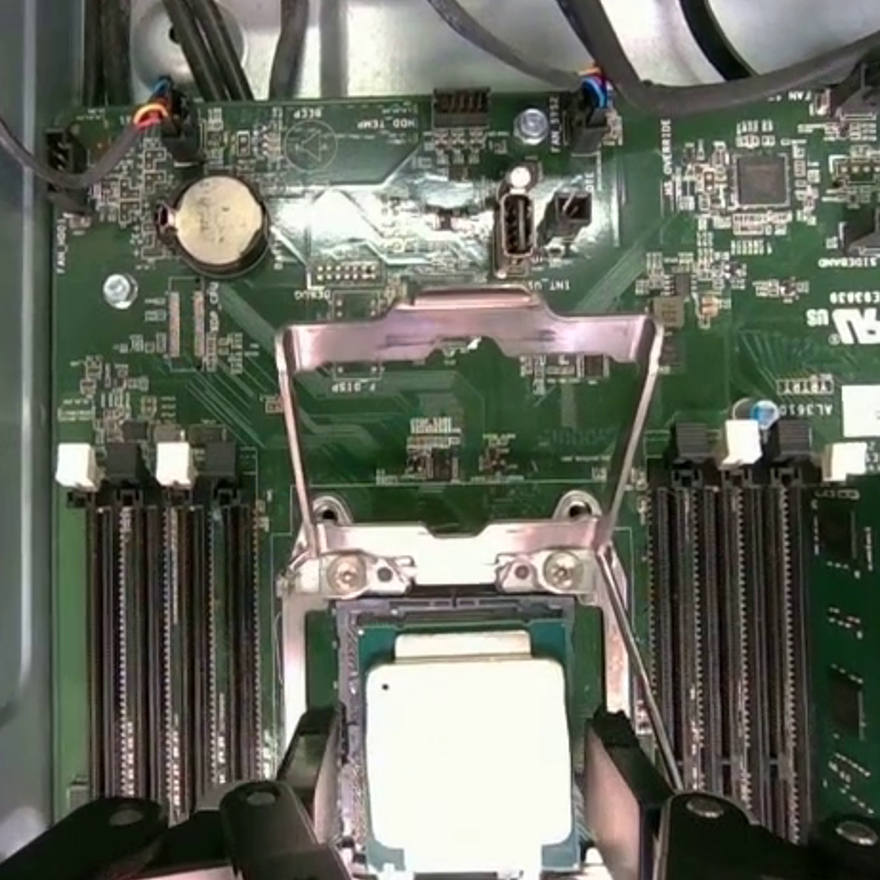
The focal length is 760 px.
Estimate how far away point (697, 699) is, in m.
0.163
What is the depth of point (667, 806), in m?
0.105
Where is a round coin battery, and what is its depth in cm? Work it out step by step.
Location: (214, 224)
Opposite edges: (181, 188), (255, 262)
Span in pixels = sqrt((255 - 181)^2 + (262 - 188)^2) = 105 px
True span: about 2.4 cm
Depth = focal length * true span / span in pixels = 760 * 2.4 / 105 = 17.4 cm
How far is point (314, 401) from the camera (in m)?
0.170
